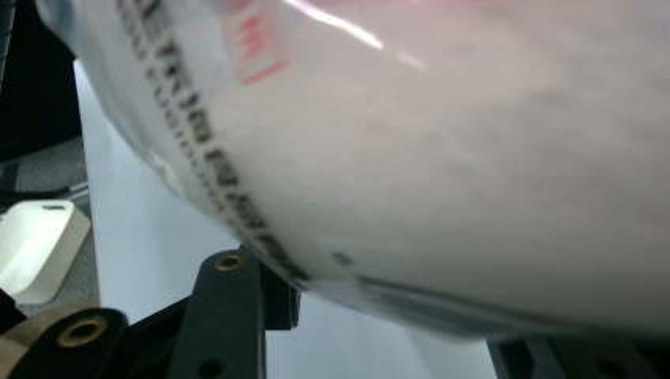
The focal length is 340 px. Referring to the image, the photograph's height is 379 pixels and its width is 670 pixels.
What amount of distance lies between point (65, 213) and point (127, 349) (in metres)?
1.184

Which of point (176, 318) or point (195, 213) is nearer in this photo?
point (176, 318)

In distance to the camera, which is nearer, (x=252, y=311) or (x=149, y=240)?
(x=252, y=311)

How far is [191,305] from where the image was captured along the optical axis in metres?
0.065

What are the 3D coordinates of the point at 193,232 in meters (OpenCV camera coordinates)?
(-0.077, 0.024, 0.188)

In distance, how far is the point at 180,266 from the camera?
0.177 metres

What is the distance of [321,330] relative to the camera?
0.492ft

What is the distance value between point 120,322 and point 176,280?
0.117 m

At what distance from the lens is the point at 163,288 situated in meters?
0.170

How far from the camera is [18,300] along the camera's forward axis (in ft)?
2.769

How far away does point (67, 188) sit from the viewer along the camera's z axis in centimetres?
113.4

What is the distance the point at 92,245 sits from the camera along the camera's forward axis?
3.343ft

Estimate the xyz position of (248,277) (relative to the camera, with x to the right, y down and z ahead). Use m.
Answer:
(-0.019, 0.019, 0.075)

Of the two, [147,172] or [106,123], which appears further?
[106,123]

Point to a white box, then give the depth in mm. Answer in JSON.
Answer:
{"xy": [35, 247], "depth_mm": 915}

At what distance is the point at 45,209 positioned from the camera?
1001mm

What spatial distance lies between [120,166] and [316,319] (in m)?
0.167

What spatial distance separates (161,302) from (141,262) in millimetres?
28
